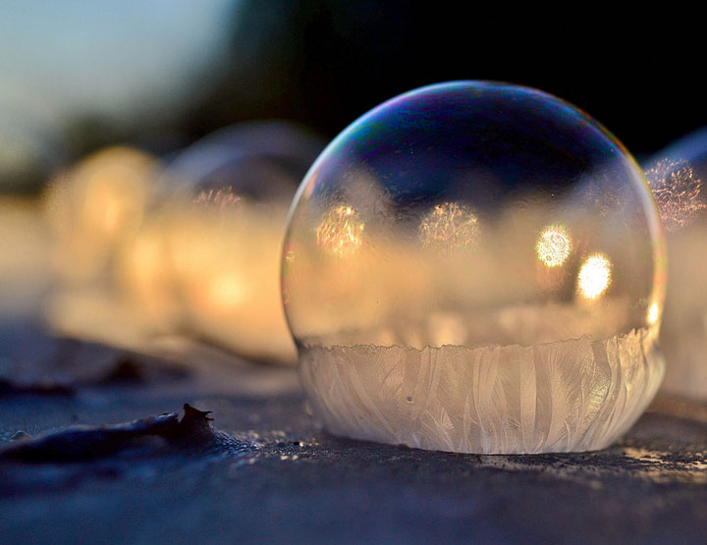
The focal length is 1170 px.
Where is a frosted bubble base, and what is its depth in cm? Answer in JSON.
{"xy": [485, 393], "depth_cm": 18.9}
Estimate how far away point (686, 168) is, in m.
0.241
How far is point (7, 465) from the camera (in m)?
0.174
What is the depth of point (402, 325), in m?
0.194
